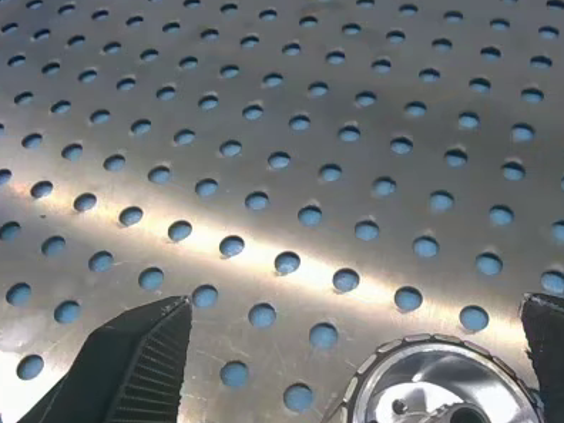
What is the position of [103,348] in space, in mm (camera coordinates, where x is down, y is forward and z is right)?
(18, 74, -24)

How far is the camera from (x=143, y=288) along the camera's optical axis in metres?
0.15

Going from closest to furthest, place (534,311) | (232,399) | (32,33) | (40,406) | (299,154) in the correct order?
(40,406), (534,311), (232,399), (299,154), (32,33)

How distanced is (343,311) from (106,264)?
0.07 m

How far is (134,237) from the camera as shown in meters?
0.16

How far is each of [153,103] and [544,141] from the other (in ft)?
0.42

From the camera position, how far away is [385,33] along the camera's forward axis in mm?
211

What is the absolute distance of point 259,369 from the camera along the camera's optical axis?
13.6cm

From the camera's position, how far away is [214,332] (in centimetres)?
14.3

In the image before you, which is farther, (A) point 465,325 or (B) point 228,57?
(B) point 228,57

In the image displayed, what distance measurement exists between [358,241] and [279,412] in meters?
0.05

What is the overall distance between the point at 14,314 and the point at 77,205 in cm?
3.9

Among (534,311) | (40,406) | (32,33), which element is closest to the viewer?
(40,406)

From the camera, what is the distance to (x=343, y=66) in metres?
0.20

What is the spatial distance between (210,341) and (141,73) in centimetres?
11.2

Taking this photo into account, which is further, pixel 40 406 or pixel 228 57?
pixel 228 57

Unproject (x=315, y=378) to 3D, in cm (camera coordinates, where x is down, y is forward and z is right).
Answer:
(4.1, 13.4, 0.8)

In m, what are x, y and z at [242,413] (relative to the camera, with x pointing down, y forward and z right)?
(0.048, 0.130, -0.009)

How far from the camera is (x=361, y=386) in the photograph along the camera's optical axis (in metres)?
0.10

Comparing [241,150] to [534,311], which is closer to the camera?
[534,311]

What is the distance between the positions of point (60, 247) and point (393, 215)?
0.322 feet

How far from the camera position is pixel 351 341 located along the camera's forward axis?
0.14 meters

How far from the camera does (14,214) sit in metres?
0.17
